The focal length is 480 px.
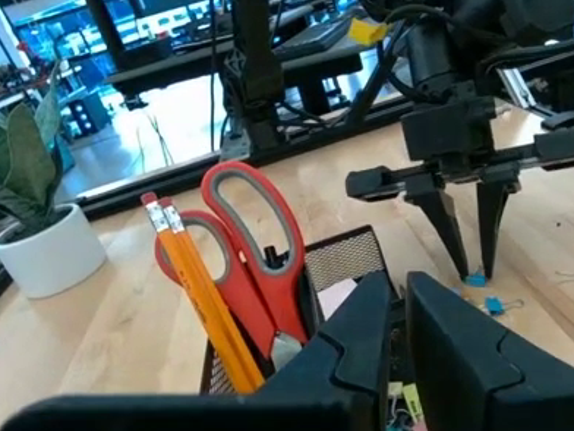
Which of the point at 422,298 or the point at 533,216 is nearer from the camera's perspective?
the point at 422,298

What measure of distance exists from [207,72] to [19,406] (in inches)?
41.72

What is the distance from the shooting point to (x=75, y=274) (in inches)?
23.49

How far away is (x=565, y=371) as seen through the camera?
0.189 feet

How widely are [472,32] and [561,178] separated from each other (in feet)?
0.713

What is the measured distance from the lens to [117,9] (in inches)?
52.23

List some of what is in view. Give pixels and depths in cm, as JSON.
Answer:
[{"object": "red-handled scissors", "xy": [254, 252], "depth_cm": 24.8}]

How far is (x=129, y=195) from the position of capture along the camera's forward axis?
790 millimetres

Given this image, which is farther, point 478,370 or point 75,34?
point 75,34

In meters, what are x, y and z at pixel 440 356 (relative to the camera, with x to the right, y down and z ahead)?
(0.025, 0.023, 0.076)

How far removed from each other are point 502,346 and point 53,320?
55.2cm

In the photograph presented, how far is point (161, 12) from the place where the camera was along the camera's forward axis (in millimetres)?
1295

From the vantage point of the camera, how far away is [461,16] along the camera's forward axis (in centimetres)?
30.6

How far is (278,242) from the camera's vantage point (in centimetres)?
52.4

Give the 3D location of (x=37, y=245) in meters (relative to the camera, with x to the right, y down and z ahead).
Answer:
(-0.277, 0.033, 0.570)

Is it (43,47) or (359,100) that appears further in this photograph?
(43,47)

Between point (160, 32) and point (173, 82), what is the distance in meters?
0.134

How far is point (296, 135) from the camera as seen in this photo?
0.785 metres
